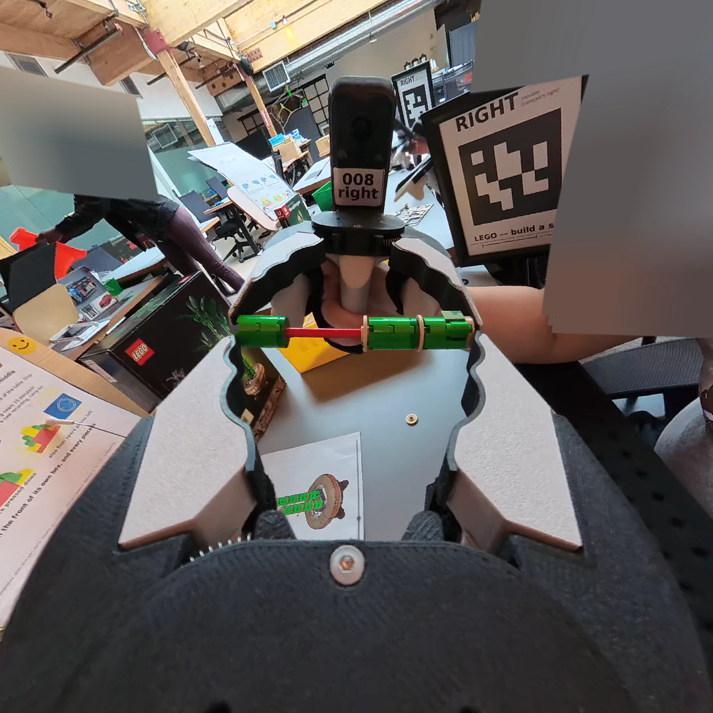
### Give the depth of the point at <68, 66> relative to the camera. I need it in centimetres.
449.1 cm

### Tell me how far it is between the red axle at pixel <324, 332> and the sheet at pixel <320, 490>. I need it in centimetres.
32.8 cm

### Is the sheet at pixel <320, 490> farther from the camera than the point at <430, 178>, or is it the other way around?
the point at <430, 178>

